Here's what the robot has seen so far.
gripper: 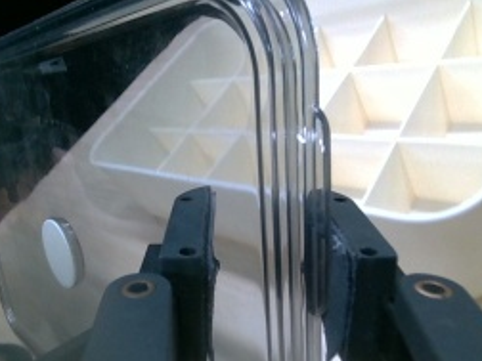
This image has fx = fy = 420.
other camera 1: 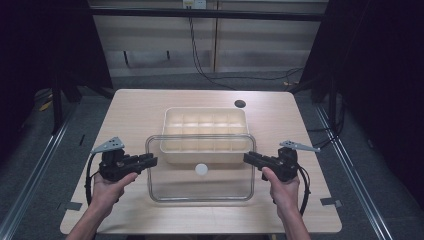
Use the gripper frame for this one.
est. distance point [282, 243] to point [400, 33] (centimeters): 28
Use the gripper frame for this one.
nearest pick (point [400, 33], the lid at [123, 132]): lid at [123, 132]
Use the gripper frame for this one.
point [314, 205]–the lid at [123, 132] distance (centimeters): 12
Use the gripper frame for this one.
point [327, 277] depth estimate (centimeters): 9
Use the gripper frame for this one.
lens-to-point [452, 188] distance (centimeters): 23
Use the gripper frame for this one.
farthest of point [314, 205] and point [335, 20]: point [335, 20]
